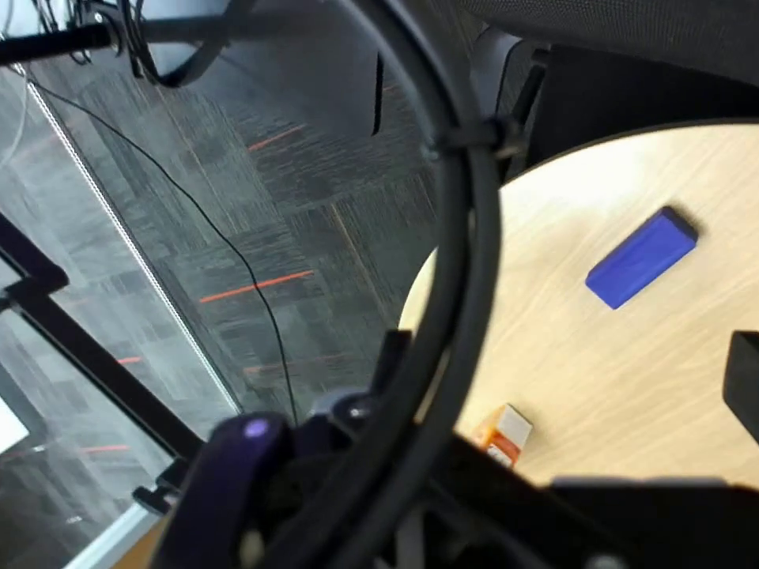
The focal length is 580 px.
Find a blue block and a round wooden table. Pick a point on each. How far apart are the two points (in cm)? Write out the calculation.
Blue block: at (641, 258), depth ~ 63.1 cm
Round wooden table: at (739, 309), depth ~ 64.3 cm
Difference across the image ~ 12.6 cm
Depth difference = 64.3 - 63.1 = 1.2 cm
Straight-line distance = sqrt(difference across the image**2 + depth difference**2) = sqrt(12.6**2 + 1.2**2) = 12.7 cm
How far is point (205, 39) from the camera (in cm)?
72.6
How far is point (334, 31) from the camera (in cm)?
63.0
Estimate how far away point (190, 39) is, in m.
0.736
